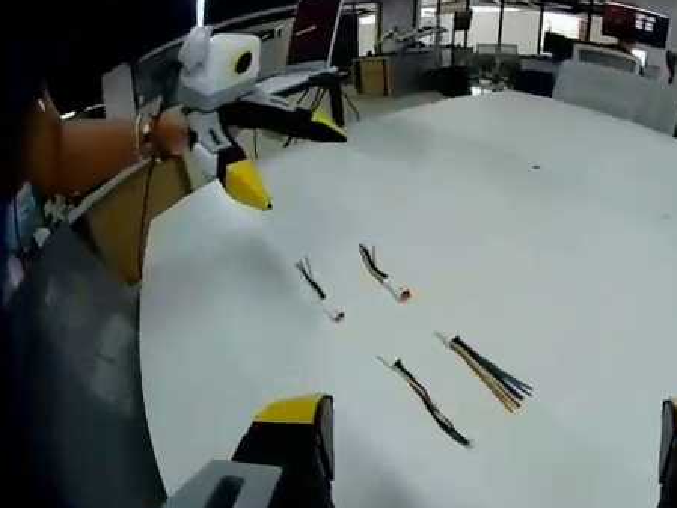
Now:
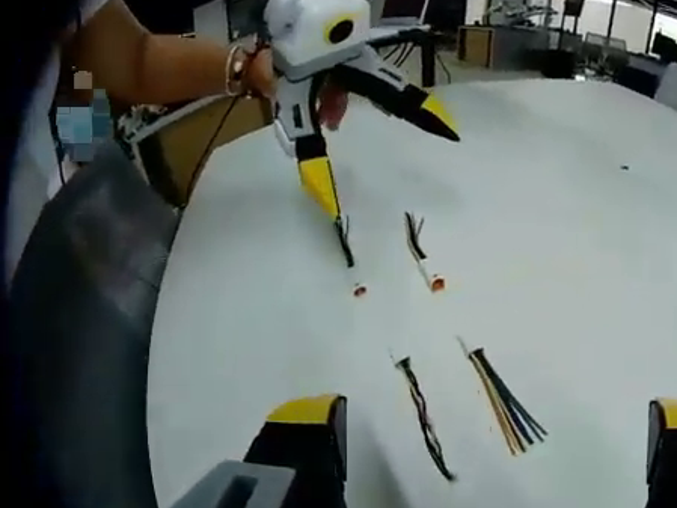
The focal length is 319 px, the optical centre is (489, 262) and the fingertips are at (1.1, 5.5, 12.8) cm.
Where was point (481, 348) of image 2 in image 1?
[457, 336]
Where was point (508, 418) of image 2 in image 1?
[498, 384]
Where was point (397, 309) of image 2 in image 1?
[375, 324]
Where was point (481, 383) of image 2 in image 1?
[467, 364]
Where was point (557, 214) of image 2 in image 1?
[489, 218]
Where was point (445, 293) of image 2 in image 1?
[413, 301]
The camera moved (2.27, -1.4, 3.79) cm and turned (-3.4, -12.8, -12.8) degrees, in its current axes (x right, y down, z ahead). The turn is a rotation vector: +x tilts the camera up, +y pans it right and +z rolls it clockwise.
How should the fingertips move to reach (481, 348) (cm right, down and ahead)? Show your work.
In image 1: (457, 336)
Lens distortion: small
Corrected for the turn = (457, 336) rotated by (3.4, 12.8, 12.8) degrees = (515, 315)
Shift in x = 515 − 481 = 34 px
Pixels from centre = 515 − 489 = 26 px
Depth = (focal length × move right − pixels from centre × move ahead) / shift = (319 × 2.27 − 26 × 3.79) / 34 = (724.13 − 98.54) / 34 = 625.59 / 34 = 18.4 cm
Right of the camera = (x − centre x) × depth / focal length = (481 − 489) × 18.4 / 319 = -0.5 cm
Down from the camera = (y − centre y) × depth / focal length = (348 − 262) × 18.4 / 319 = 5.0 cm
Offset = (right, down, depth) − fingertips = (-0.5, 5.0, 18.4) − (1.1, 5.5, 12.8) = (-1.6, -0.5, 5.6) cm
Between the fingers? no
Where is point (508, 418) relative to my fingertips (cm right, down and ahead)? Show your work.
In image 1: (498, 384)
Lens distortion: too large to triangulate
Depth ≈ 16.3 cm
Right of the camera ≈ 1.1 cm
Down from the camera ≈ 8.7 cm
Offset = (right, down, depth) − fingertips = (1.1, 8.7, 16.3) − (1.1, 5.5, 12.8) = (0.0, 3.2, 3.5) cm
Between the fingers? no
